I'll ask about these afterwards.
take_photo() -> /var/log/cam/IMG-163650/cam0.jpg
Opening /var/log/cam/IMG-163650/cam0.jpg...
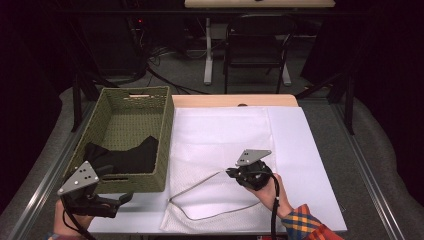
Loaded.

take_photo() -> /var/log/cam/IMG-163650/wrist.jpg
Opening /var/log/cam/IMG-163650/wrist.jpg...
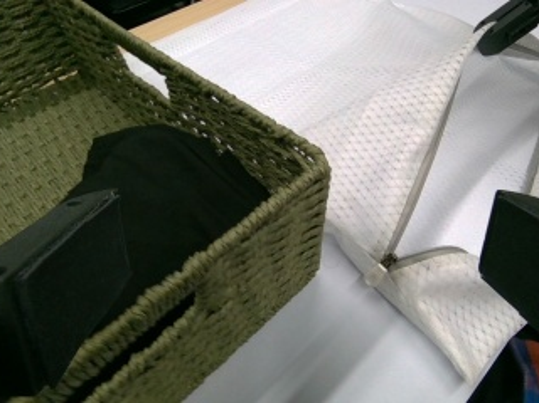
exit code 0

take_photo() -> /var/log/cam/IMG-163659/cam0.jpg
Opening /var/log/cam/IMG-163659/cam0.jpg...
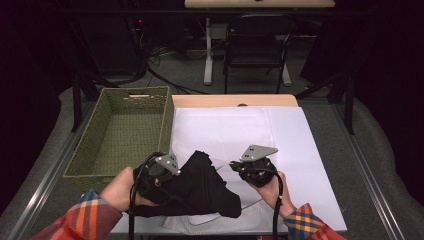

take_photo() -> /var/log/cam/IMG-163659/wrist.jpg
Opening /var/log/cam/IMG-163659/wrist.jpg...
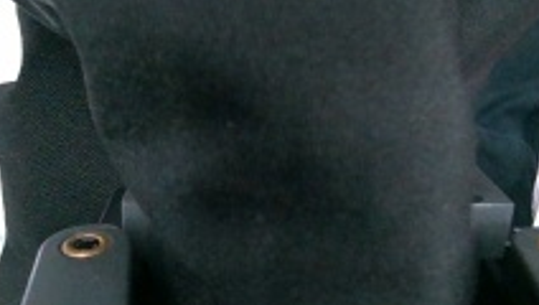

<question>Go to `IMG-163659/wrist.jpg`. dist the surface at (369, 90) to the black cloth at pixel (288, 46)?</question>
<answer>1.1 centimetres</answer>
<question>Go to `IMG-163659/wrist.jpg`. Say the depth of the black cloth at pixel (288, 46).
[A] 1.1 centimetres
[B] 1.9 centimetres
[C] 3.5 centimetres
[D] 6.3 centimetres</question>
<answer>[D]</answer>
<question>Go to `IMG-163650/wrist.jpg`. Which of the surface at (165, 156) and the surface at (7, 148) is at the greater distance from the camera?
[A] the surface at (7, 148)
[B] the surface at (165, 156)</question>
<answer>[A]</answer>
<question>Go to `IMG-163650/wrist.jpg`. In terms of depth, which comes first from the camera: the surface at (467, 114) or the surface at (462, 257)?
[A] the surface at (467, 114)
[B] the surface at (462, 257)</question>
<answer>[B]</answer>
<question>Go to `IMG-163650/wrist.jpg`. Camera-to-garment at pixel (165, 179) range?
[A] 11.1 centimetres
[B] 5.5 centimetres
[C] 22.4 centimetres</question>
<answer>[C]</answer>
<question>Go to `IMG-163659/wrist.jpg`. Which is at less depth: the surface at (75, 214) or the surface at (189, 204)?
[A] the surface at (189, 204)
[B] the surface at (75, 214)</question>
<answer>[A]</answer>
